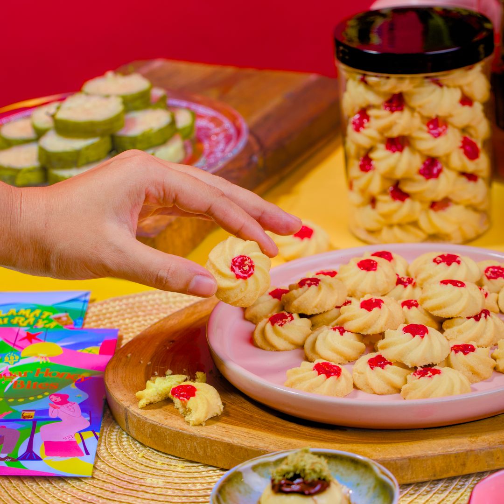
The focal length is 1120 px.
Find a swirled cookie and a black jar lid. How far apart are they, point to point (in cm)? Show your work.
Swirled cookie: at (239, 271), depth ≈ 64.0 cm
Black jar lid: at (414, 39), depth ≈ 75.4 cm
Offset in the image plane ≈ 19.2 cm
Depth offset = 75.4 - 64.0 = 11.4 cm
Distance = sqrt(offset in the image plane^2 + depth offset^2) = sqrt(19.2^2 + 11.4^2) = 22.3 cm
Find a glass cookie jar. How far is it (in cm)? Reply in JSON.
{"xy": [417, 122], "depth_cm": 75.0}
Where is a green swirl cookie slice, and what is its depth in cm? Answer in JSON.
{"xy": [71, 150], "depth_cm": 85.6}
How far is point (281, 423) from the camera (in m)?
0.608
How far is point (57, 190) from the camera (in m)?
0.614
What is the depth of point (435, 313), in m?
0.645
